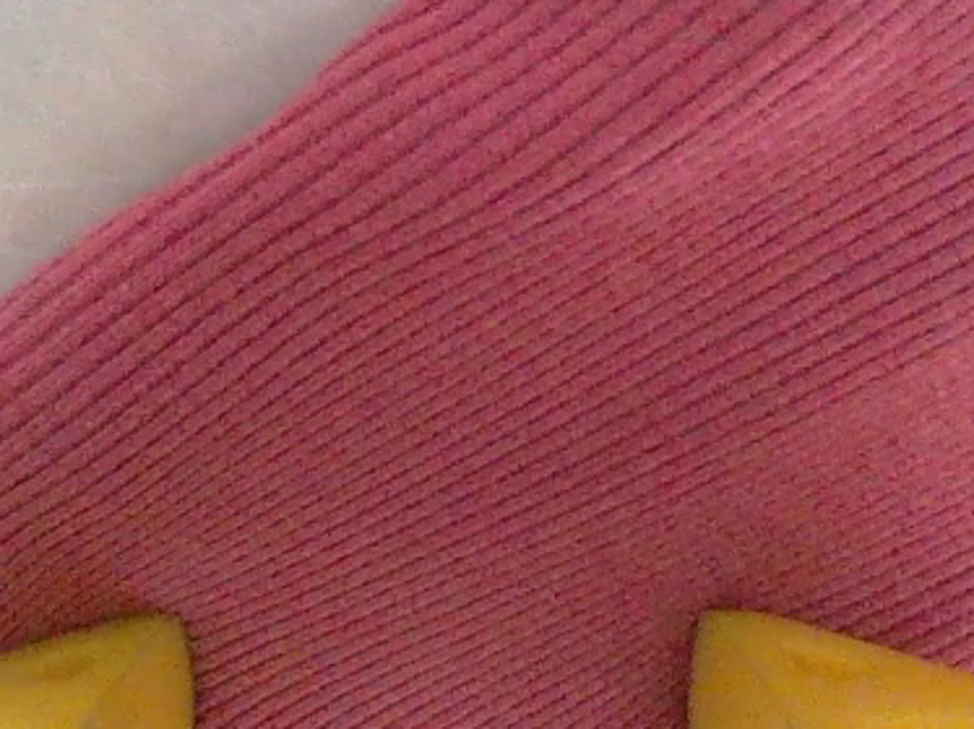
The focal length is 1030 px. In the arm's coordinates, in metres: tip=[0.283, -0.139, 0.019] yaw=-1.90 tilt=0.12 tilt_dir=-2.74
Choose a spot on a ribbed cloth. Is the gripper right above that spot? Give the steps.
Ribbed cloth: pixel (777, 238)
Where the gripper would land: (439, 666)
Gap right in the image ≈ 0.025 m
Gap up in the image ≈ 0.042 m
Image right, in the arm's axes = (cos(yaw), sin(yaw)) = (cos(-1.90), sin(-1.90)) = (-0.323, -0.946)
Image up, in the arm's axes = (-sin(yaw), cos(yaw)) = (0.946, -0.323)
Move = gap right * image right + gap up * image up = 0.025 * (-0.323, -0.946) + 0.042 * (0.946, -0.323) = (0.032, -0.037) m
Target = tip + move = (0.283, -0.139) + (0.032, -0.037) = (0.315, -0.176) m
Distance to move = sqrt(0.032^2 + (-0.037)^2) = 0.049 m
Lined up (within 0.02 m)? 0.049 >= 0.02, so no
